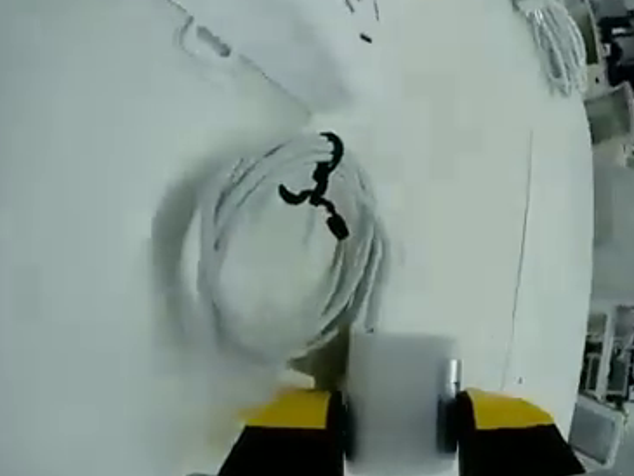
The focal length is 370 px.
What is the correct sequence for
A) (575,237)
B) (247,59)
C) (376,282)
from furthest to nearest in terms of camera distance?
(575,237), (376,282), (247,59)

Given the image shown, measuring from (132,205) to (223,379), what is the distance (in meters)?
0.053

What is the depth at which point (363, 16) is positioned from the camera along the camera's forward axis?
9.7cm

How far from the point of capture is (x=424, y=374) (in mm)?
99

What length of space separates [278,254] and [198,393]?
4.9 cm

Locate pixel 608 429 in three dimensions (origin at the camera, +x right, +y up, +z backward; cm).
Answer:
(104.6, -75.5, -91.3)

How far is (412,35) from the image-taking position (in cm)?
16.5

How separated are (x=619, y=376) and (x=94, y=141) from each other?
4.066m

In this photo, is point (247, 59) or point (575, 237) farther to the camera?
point (575, 237)

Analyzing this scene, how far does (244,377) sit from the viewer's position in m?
0.104

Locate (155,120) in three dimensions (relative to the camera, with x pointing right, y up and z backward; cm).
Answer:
(-4.4, 3.0, -8.7)

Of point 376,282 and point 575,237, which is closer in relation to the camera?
point 376,282

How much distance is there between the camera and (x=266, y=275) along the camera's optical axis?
4.36 inches

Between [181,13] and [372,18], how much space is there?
5.9 cm

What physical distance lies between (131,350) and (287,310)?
0.169 ft

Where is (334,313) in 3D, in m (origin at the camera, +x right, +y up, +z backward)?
(0.005, -0.026, -0.123)

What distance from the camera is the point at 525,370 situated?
0.953 ft

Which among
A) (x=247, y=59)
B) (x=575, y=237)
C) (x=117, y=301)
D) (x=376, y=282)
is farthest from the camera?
(x=575, y=237)

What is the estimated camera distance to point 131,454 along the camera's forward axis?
77 millimetres

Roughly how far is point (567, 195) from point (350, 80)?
19.13 inches

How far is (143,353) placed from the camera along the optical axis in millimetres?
84

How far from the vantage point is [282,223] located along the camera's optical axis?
0.115 metres
